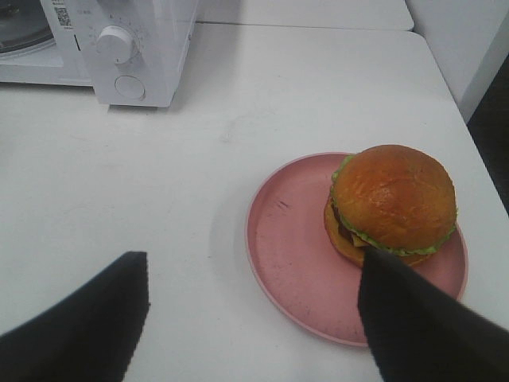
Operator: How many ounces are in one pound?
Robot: 16 ounces
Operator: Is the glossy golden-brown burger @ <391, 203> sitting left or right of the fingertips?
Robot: Right for the glossy golden-brown burger @ <391, 203>.
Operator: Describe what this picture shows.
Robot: A burger sits on a pink plate on a white surface, with part of a grey appliance with a knob at the top left and two blurry dark gripper fingers at the bottom.
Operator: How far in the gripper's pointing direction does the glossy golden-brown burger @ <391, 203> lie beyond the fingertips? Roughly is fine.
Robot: Approximately 0.19 meters.
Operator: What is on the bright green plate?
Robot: The plate is pink rather than green, and it has a burger on it.
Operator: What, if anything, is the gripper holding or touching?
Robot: The gripper isn't holding or touching anything.
